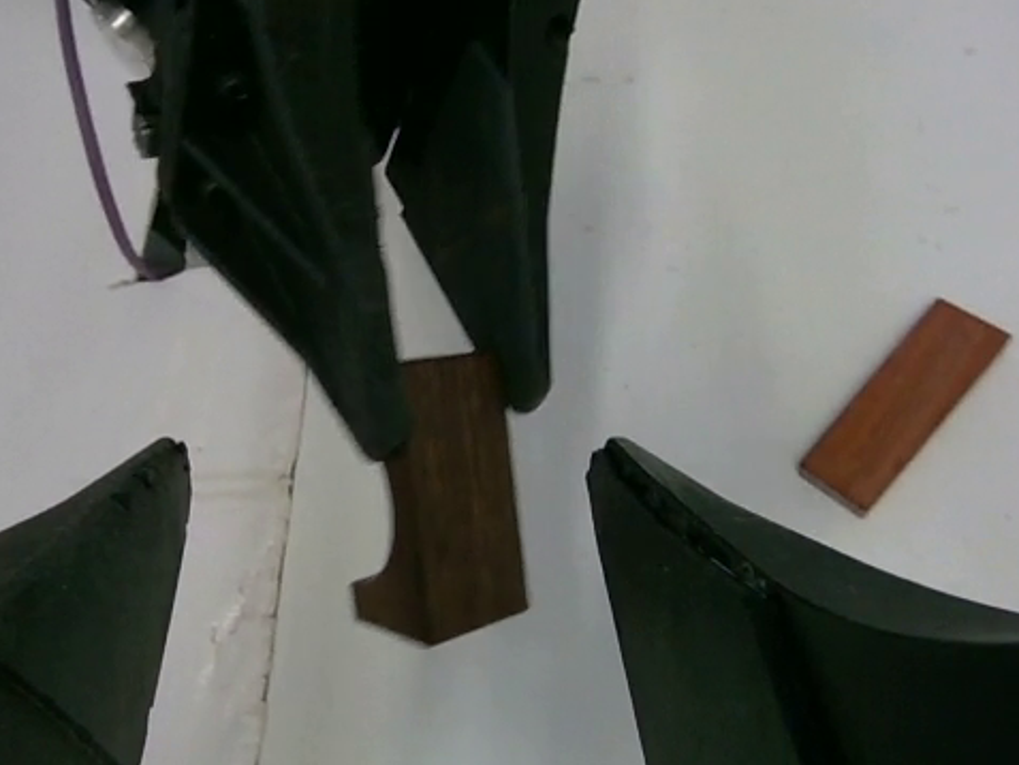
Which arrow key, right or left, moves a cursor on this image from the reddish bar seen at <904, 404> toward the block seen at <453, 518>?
Left
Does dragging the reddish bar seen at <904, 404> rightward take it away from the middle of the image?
Yes
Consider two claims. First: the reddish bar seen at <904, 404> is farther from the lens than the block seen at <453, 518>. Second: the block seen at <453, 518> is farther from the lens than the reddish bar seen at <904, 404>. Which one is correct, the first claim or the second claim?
The first claim
